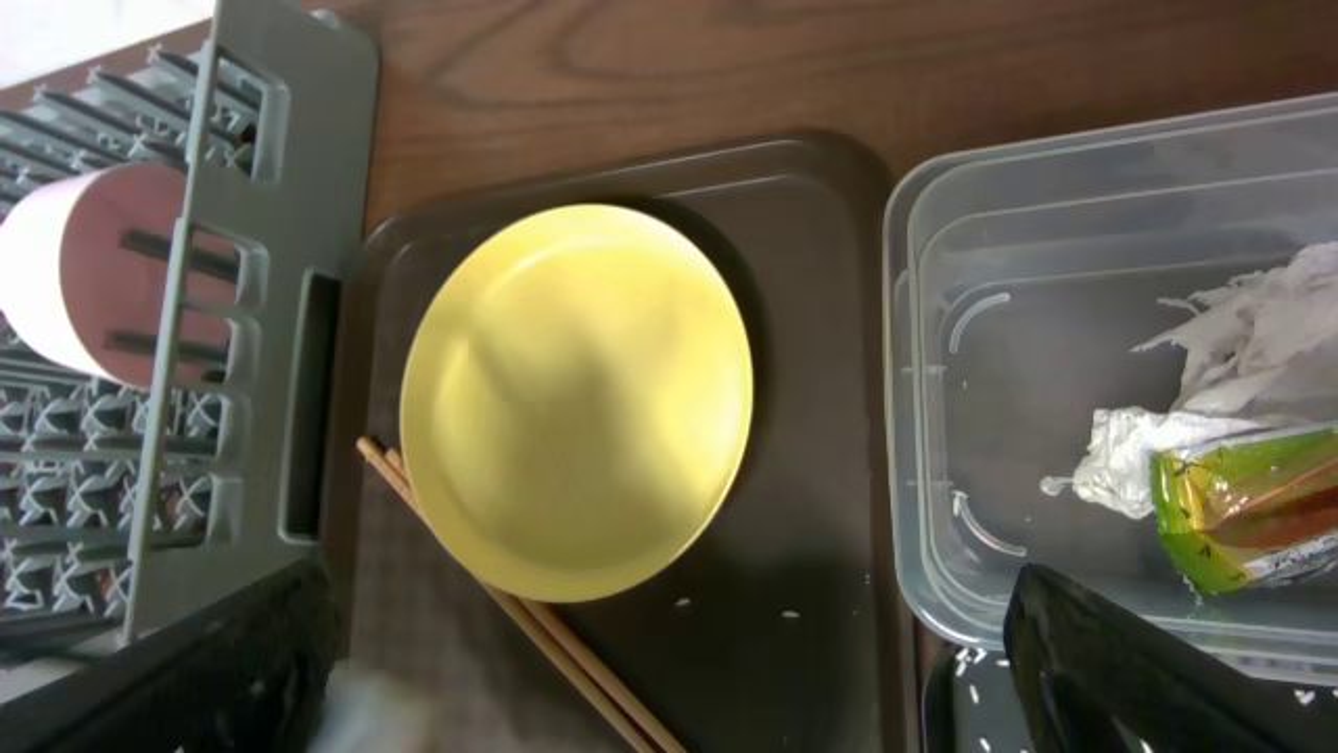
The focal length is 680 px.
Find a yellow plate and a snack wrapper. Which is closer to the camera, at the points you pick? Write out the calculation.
Yellow plate: at (578, 396), depth ~ 33.2 cm
Snack wrapper: at (1242, 488), depth ~ 21.1 cm
Depths: 21.1 < 33.2
Closer: snack wrapper
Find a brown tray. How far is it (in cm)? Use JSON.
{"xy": [759, 680], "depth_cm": 28.0}
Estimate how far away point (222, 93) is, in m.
0.34
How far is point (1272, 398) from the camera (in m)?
0.21
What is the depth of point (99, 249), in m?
0.32
